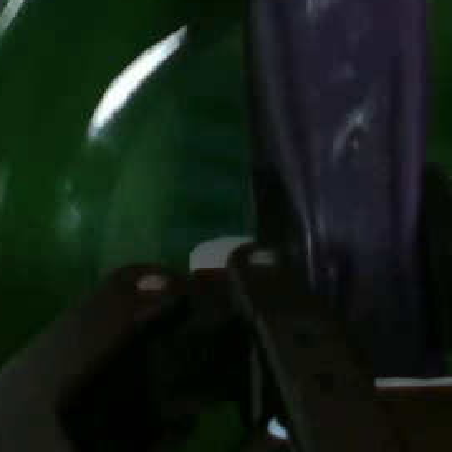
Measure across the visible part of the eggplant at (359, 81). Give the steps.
Physical size ≈ 3.2 cm
Edges: (249, 89), (428, 77)
Size in pixels = sqrt((428 - 249)^2 + (89 - 77)^2) = 179 px
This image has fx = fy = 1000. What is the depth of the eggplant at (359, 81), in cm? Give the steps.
Depth = focal length * physical size / size in pixels = 1000 * 3.2 / 179 = 17.9 cm
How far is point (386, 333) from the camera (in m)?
0.168
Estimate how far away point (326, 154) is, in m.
0.176
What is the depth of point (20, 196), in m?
0.232
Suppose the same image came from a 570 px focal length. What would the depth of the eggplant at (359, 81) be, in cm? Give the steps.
Depth = focal length * physical size / size in pixels = 570 * 3.2 / 179 = 10.2 cm
